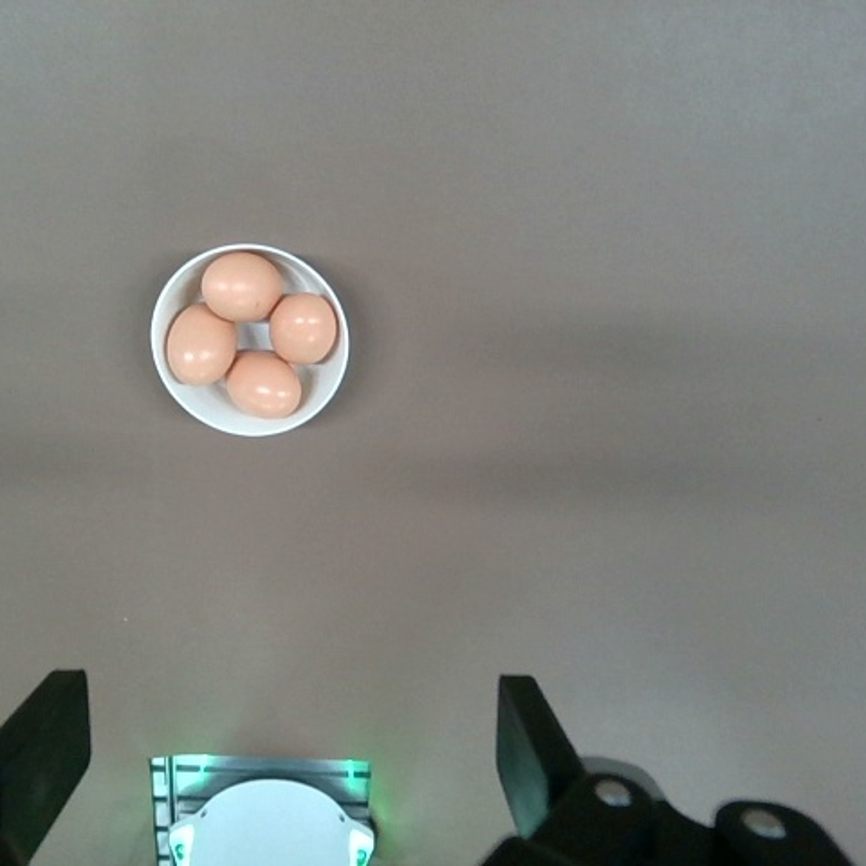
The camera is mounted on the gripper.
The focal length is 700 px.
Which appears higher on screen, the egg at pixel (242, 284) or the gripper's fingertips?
the egg at pixel (242, 284)
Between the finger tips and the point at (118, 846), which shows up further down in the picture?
the point at (118, 846)
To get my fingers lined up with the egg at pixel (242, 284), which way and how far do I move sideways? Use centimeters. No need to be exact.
left 5
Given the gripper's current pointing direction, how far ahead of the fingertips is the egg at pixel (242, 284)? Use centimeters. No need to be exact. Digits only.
26
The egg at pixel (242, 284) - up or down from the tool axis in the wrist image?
up
